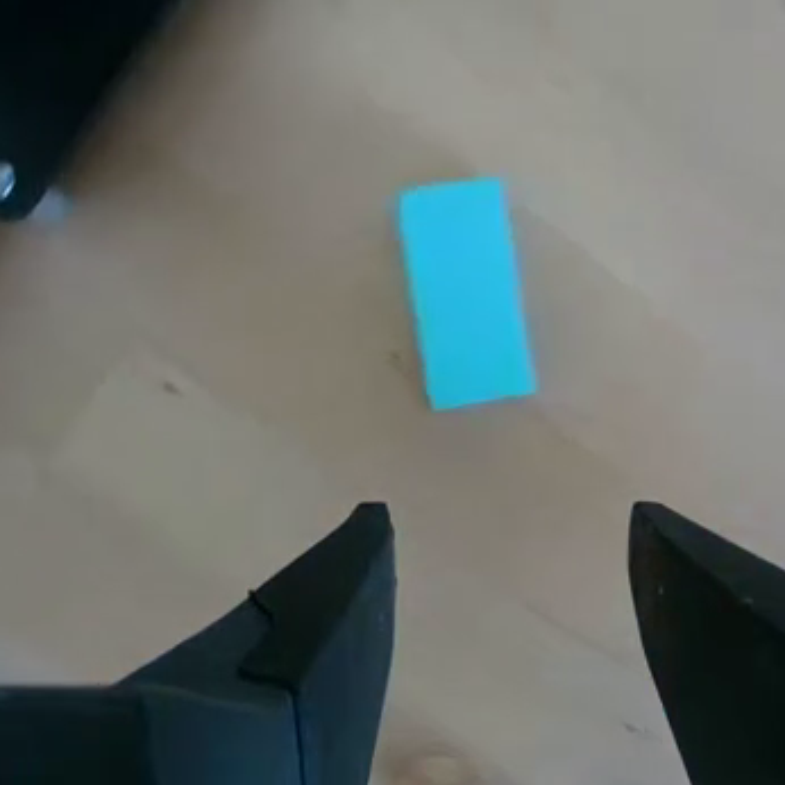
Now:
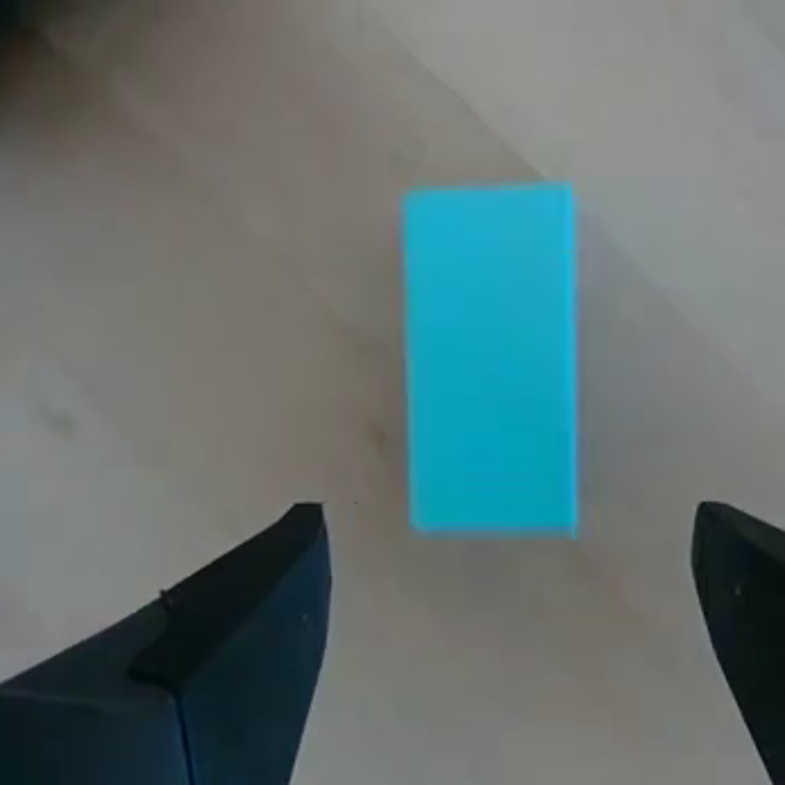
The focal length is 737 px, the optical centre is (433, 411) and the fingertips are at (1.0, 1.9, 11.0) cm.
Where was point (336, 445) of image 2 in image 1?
[363, 371]
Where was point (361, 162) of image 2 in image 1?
[352, 178]
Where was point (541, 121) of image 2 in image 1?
[465, 134]
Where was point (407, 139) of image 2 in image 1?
[380, 158]
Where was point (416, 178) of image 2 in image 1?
[391, 184]
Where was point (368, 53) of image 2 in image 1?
[344, 102]
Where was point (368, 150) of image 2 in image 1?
[355, 169]
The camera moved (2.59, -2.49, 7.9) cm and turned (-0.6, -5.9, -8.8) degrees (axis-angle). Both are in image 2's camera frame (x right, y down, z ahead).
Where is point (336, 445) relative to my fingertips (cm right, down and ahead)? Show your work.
In image 1: (363, 371)
Lens distortion: small
With the camera's turn undone = (363, 371) rotated by (0.6, 5.9, 8.8) degrees = (446, 359)
Disparity in x = 446 - 336 = 110 px
Pixels from centre = 446 - 433 = 13 px
Depth = (focal length * move right - pixels from centre * move ahead) / disparity = (737 * 2.59 - 13 * 7.9) / 110 = (1908.83 - 102.7) / 110 = 1806.13 / 110 = 16.4 cm
Right of the camera = (x - centre x) * depth / focal length = (336 - 433) * 16.4 / 737 = -2.2 cm
Down from the camera = (y - centre y) * depth / focal length = (445 - 411) * 16.4 / 737 = 0.8 cm
From the fingertips = (right, down, depth) - fingertips = (-2.2, 0.8, 16.4) - (1.0, 1.9, 11.0) = (-3.2, -1.1, 5.4) cm
Between the fingers? no
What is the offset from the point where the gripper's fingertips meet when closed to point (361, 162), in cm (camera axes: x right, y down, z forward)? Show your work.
In image 1: (352, 178)
Lens distortion: small
With the camera's turn undone = (352, 178) rotated by (0.6, 5.9, 8.8) degrees = (465, 166)
Disparity in x = 465 - 361 = 104 px
Pixels from centre = 465 - 433 = 32 px
Depth = (focal length * move right - pixels from centre * move ahead) / disparity = (737 * 2.59 - 32 * 7.9) / 104 = (1908.83 - 252.8) / 104 = 1656.03 / 104 = 15.9 cm
Right of the camera = (x - centre x) * depth / focal length = (361 - 433) * 15.9 / 737 = -1.6 cm
Down from the camera = (y - centre y) * depth / focal length = (162 - 411) * 15.9 / 737 = -5.4 cm
From the fingertips = (right, down, depth) - fingertips = (-1.6, -5.4, 15.9) - (1.0, 1.9, 11.0) = (-2.6, -7.3, 4.9) cm
Between the fingers? no
